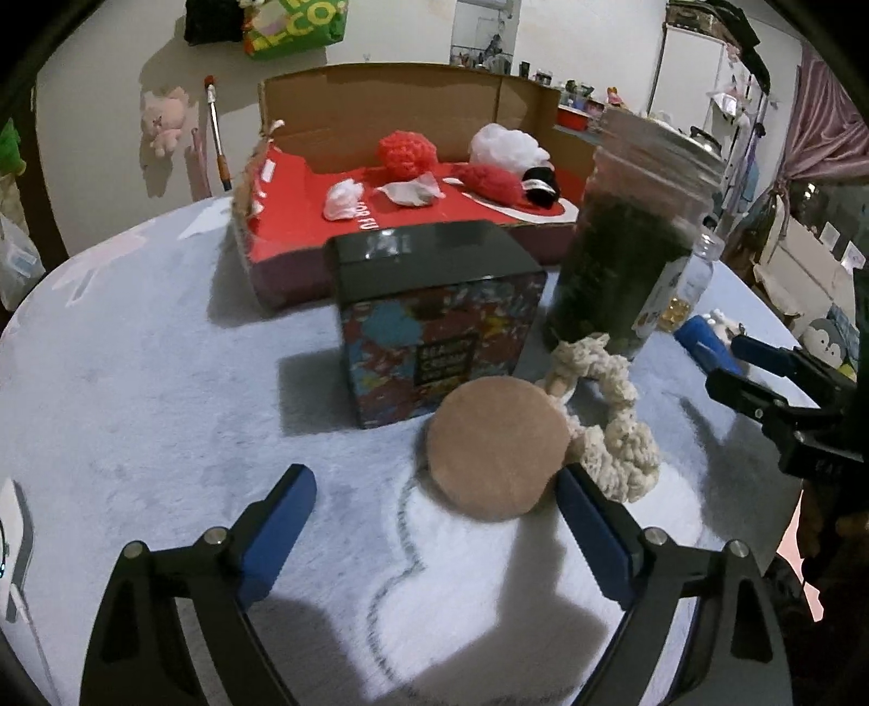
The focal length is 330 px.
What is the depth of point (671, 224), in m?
0.09
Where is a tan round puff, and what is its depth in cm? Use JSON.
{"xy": [497, 447], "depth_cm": 11.5}
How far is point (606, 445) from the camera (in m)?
0.12
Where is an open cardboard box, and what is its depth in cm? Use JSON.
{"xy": [379, 109], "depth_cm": 28.4}
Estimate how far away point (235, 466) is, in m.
0.11
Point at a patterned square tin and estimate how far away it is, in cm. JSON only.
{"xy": [434, 321], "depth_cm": 9.9}
